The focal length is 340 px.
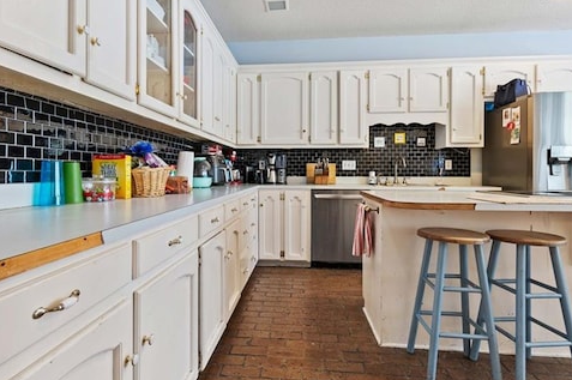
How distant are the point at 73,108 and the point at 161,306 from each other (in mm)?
1091

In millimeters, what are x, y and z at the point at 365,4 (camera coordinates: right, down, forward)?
(737, -1764, 3206)

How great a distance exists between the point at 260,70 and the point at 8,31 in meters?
3.18

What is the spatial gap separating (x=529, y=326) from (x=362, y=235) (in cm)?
95

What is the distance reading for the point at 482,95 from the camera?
3.81 meters

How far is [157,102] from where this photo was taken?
1.75 meters

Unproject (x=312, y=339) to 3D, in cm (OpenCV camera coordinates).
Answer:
(15, 88, 206)

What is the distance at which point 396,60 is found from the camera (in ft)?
12.9

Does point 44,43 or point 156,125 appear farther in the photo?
point 156,125

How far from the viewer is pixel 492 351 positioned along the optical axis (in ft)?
5.42

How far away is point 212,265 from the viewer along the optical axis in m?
1.68

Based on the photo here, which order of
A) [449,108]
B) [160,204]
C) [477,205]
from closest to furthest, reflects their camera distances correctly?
[160,204] → [477,205] → [449,108]

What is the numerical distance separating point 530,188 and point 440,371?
7.39ft

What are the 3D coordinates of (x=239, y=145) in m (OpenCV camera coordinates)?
(-0.56, -0.52, 3.91)

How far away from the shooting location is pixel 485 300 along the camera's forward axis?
1.66 meters

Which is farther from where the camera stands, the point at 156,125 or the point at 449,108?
the point at 449,108

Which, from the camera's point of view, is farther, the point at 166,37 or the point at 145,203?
the point at 166,37

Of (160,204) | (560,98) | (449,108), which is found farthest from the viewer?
(449,108)

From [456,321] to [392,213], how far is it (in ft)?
2.29

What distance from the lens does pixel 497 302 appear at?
6.54 ft

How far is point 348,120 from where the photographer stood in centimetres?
385

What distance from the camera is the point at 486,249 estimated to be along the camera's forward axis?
79.6 inches

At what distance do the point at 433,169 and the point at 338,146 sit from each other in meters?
1.17
